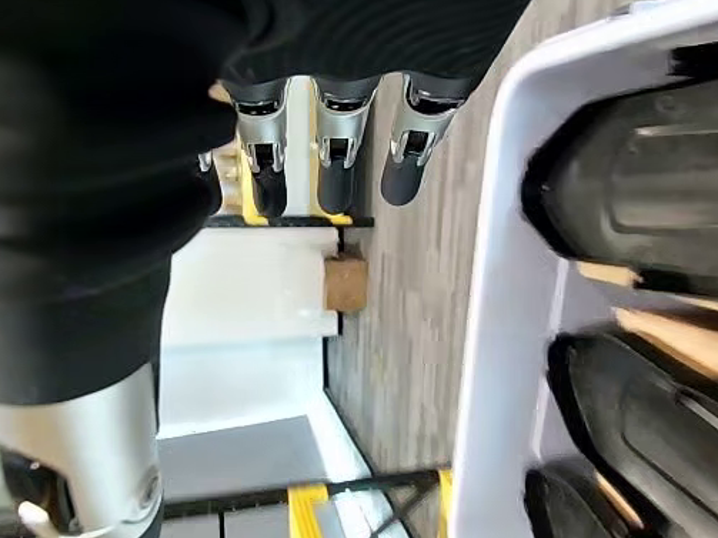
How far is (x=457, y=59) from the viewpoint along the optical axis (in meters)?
0.077

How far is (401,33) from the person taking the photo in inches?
2.71

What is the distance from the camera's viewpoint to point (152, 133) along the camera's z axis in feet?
0.154

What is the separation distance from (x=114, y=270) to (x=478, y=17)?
62 mm

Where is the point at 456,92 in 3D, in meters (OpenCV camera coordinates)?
(0.022, -0.040, 0.105)

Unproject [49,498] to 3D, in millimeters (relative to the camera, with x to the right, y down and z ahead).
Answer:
(-44, 33, 59)

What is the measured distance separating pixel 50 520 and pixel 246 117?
0.366 feet

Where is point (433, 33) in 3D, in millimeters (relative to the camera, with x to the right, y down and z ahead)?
(11, -36, 70)

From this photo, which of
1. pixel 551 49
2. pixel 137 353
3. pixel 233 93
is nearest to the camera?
pixel 137 353

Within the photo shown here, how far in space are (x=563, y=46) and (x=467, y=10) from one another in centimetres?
29.1

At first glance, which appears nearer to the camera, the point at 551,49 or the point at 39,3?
the point at 39,3

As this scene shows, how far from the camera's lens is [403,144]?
150 mm

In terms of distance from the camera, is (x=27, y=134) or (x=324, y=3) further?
(x=324, y=3)

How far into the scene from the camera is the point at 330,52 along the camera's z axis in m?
0.070

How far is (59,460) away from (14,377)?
0.015 m

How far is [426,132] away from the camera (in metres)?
0.138

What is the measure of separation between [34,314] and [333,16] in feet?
0.176

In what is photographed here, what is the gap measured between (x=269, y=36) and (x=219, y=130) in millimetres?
15

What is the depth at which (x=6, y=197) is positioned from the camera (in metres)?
0.039

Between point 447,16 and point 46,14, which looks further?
point 447,16

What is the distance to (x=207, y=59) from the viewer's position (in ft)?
0.167

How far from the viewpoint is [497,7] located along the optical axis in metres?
0.067

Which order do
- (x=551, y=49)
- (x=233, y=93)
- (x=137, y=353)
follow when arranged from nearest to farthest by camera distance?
(x=137, y=353)
(x=233, y=93)
(x=551, y=49)
